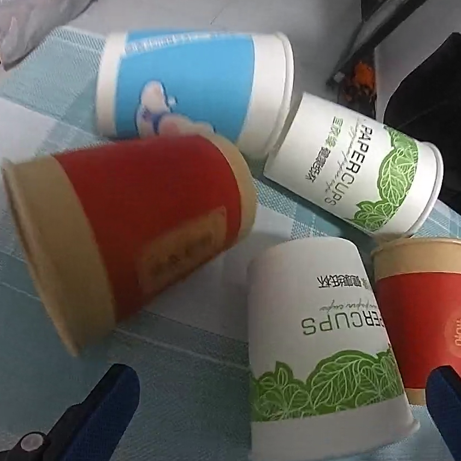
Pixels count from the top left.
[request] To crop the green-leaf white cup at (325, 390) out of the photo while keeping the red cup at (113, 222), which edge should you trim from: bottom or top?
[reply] Bottom.
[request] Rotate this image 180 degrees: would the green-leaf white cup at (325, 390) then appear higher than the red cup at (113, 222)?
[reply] Yes.
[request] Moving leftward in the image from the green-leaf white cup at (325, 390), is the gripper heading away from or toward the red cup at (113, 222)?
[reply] Toward.
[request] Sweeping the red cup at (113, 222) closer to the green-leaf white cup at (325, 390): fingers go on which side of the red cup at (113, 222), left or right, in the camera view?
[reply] Left.
